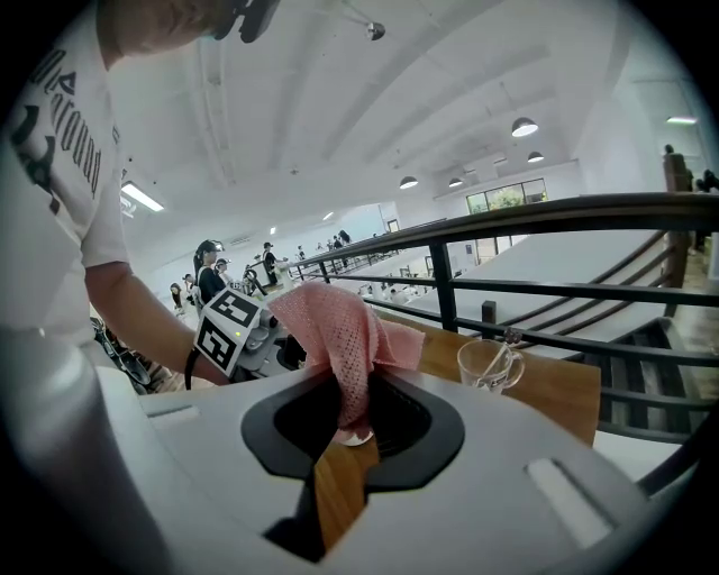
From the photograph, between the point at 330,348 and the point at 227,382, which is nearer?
the point at 330,348

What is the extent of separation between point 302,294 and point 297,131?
4.248m

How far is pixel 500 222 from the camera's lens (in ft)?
1.253

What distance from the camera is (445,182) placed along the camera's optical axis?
5.863 meters

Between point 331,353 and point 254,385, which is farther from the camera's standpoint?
point 331,353

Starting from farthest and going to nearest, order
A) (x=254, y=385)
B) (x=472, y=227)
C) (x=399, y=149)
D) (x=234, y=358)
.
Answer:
(x=399, y=149) > (x=472, y=227) > (x=234, y=358) > (x=254, y=385)

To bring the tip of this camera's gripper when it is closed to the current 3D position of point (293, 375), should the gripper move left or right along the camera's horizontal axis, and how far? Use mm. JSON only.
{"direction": "left", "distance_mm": 29}

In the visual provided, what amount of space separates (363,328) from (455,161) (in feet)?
24.730

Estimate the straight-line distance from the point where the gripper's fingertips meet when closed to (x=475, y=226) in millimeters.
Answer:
542

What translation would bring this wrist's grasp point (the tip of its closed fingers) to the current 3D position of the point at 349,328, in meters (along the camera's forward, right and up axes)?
(-0.010, 0.001, 0.026)

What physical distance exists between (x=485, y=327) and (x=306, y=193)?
512.1 centimetres

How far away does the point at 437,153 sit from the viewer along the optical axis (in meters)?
4.626

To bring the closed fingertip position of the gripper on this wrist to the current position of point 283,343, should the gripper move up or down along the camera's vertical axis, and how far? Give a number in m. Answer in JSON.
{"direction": "down", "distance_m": 0.031}

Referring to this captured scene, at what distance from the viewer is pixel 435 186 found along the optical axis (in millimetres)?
6133

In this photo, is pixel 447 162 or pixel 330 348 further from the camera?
pixel 447 162

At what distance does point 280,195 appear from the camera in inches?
161.28

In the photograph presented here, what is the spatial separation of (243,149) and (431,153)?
5437 mm

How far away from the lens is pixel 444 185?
234.13 inches

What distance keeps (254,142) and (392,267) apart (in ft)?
17.555

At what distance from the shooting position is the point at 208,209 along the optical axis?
323.8cm

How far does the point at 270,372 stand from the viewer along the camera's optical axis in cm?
16.0

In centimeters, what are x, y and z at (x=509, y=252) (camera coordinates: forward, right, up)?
(151.8, 166.1, 32.5)

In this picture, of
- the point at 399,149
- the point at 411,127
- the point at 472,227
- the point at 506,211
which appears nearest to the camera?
the point at 506,211

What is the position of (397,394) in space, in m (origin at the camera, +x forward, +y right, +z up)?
(0.074, 0.018, -0.056)

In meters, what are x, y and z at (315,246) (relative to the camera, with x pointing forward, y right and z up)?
(5.330, -1.468, 1.127)

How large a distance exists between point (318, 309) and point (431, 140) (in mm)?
6132

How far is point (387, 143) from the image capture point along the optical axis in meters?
3.955
